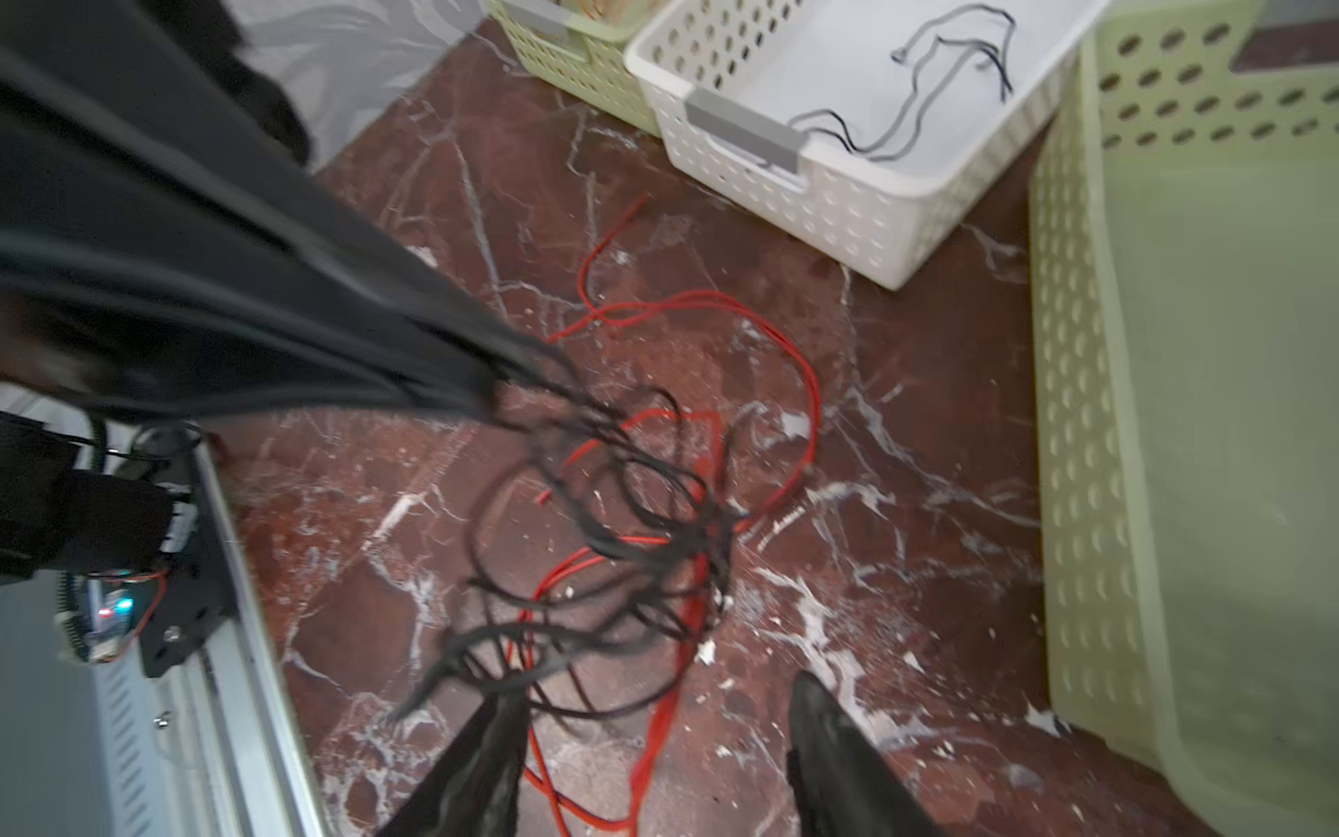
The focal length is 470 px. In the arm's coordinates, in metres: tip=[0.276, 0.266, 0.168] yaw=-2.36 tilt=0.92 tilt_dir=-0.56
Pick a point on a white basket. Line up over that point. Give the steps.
White basket: pixel (732, 65)
Where the gripper would land: (739, 662)
Offset right in the picture ≈ 0.030 m
Offset up in the picture ≈ 0.382 m
Picture right, in the arm's axes = (cos(yaw), sin(yaw)) = (cos(-2.36), sin(-2.36)) = (-0.710, -0.704)
Picture up, in the arm's axes = (-sin(yaw), cos(yaw)) = (0.704, -0.710)
Move = offset right × picture right + offset up × picture up = 0.030 × (-0.710, -0.704) + 0.382 × (0.704, -0.710) = (0.248, -0.292) m
Goal = tip + move = (0.276, 0.266) + (0.248, -0.292) = (0.524, -0.026) m
Distance to move = √(0.248² + (-0.292)²) = 0.383 m
Already lined up (within 0.02 m)? 0.383 ≥ 0.02, so no
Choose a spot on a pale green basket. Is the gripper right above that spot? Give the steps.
Pale green basket: pixel (1188, 169)
Where the gripper would land: (739, 662)
Offset right in the picture ≈ 0.256 m
Offset up in the picture ≈ 0.222 m
Picture right, in the arm's axes = (cos(yaw), sin(yaw)) = (cos(-2.36), sin(-2.36)) = (-0.710, -0.704)
Picture up, in the arm's axes = (-sin(yaw), cos(yaw)) = (0.704, -0.710)
Move = offset right × picture right + offset up × picture up = 0.256 × (-0.710, -0.704) + 0.222 × (0.704, -0.710) = (-0.025, -0.338) m
Goal = tip + move = (0.276, 0.266) + (-0.025, -0.338) = (0.251, -0.072) m
Distance to move = √((-0.025)² + (-0.338)²) = 0.339 m
Lined up (within 0.02 m)? 0.339 ≥ 0.02, so no
